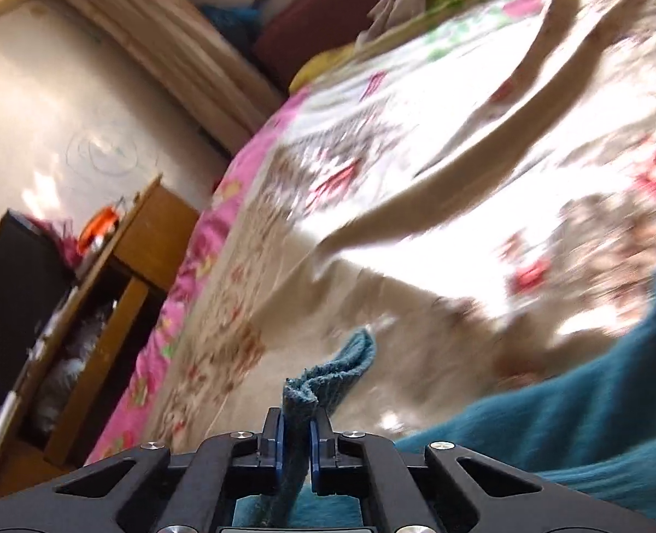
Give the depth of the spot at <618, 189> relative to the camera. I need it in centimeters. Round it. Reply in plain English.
From where the picture was taken, the spot at <618, 189> is about 25 centimeters away.
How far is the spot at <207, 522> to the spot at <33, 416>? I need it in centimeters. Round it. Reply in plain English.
Measured point to point, the spot at <207, 522> and the spot at <33, 416> are 122 centimeters apart.
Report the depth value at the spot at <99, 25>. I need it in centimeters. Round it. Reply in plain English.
Looking through the camera, the spot at <99, 25> is about 179 centimeters away.
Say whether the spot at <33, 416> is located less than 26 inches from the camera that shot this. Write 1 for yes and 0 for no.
0
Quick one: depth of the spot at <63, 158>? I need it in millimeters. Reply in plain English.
In camera coordinates, the spot at <63, 158> has a depth of 1584 millimeters.
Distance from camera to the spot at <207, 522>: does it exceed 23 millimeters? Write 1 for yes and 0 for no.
1
